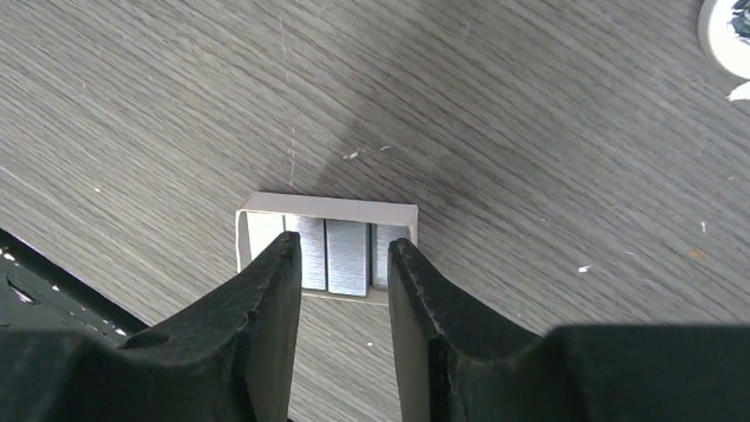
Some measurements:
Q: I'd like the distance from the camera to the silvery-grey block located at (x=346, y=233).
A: ~15.5 centimetres
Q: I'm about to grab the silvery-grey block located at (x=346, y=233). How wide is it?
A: ~1.3 centimetres
